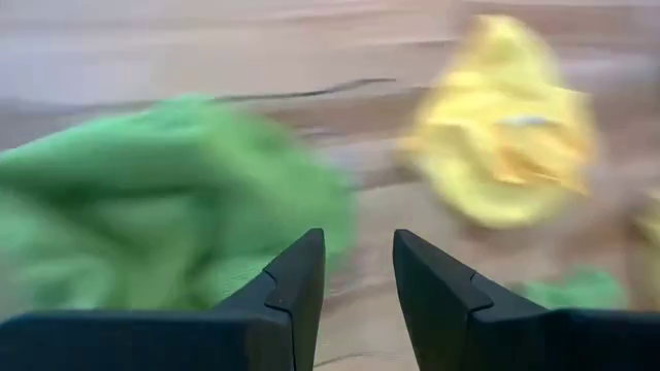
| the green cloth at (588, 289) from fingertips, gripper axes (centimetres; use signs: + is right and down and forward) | [26.7, 17.0, 20.4] |
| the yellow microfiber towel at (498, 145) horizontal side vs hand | right |
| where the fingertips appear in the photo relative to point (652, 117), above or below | below |
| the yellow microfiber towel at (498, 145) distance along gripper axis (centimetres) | 23.2 |
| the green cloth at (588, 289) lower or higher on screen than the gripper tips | lower |
